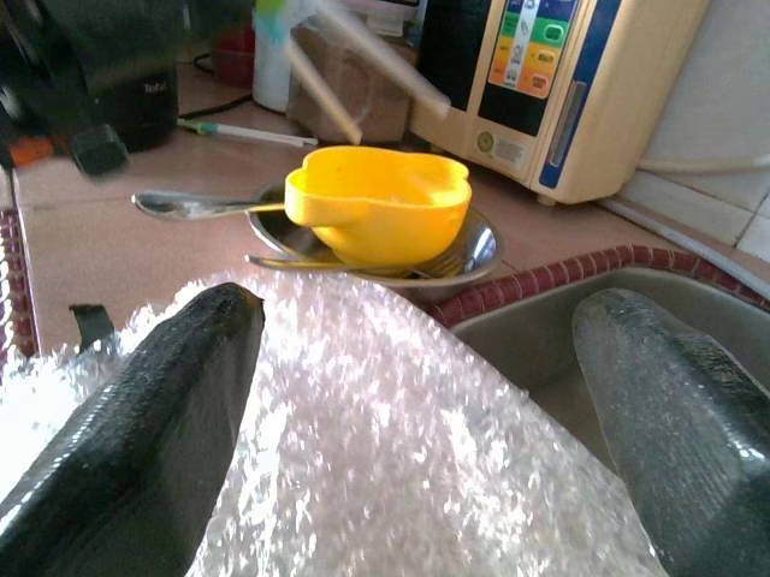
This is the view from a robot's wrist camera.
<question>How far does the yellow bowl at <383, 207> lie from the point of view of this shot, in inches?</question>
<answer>10.3</answer>
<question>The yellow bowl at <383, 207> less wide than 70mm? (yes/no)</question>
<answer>No.</answer>
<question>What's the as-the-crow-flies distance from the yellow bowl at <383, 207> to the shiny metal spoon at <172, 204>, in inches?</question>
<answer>4.5</answer>
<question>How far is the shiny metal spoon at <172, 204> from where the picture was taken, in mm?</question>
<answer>262</answer>
